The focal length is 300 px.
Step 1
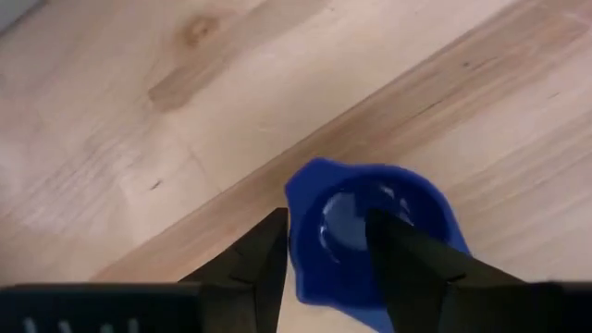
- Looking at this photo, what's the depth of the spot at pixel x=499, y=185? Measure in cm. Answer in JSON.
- {"value_cm": 11.3}
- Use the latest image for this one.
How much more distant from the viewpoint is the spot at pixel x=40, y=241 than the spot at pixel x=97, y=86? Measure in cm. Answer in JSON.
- {"value_cm": 2.1}
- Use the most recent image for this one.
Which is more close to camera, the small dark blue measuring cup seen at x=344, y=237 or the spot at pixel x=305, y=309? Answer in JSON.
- {"value": "small dark blue measuring cup seen at x=344, y=237"}
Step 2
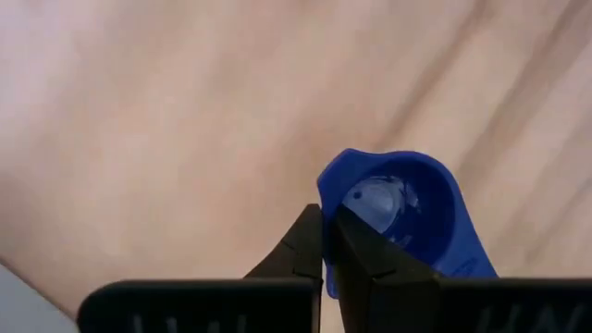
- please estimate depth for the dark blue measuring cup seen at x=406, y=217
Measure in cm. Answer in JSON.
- {"value_cm": 12.3}
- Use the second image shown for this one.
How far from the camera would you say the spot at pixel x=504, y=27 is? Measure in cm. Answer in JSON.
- {"value_cm": 17.8}
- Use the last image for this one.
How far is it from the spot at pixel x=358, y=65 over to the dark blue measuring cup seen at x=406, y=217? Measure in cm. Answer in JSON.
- {"value_cm": 10.0}
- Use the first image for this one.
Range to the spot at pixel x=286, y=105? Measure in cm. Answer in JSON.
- {"value_cm": 10.9}
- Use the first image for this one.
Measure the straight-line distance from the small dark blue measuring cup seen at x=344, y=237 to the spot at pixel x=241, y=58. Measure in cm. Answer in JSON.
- {"value_cm": 7.4}
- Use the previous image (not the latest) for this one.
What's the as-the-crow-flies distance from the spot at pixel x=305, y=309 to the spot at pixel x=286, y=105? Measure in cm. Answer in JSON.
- {"value_cm": 9.0}
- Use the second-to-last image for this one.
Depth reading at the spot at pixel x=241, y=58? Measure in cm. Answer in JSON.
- {"value_cm": 10.6}
